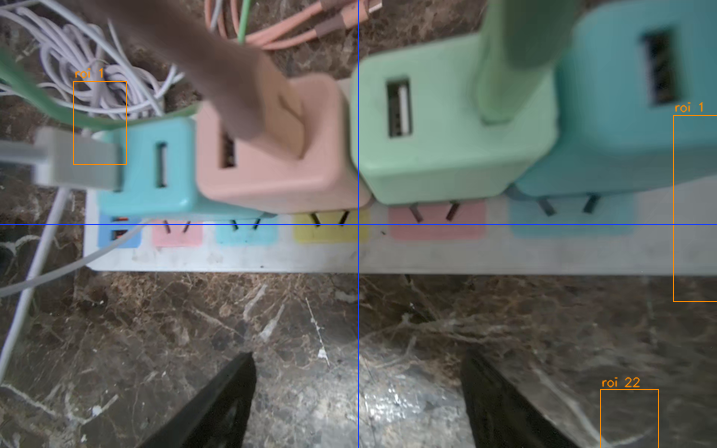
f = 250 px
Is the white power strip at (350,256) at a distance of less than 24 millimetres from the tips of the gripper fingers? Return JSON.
{"result": false}
